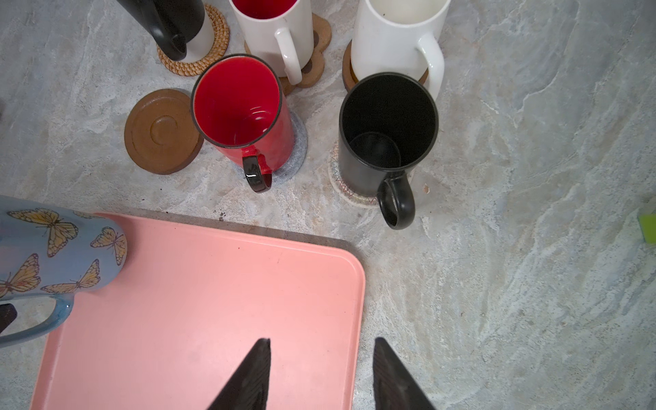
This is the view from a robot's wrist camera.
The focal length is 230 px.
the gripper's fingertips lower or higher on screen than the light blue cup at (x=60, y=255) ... lower
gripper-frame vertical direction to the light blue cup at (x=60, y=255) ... down
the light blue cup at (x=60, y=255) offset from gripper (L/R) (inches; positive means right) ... -9.4
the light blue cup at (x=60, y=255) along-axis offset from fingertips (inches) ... 4.7
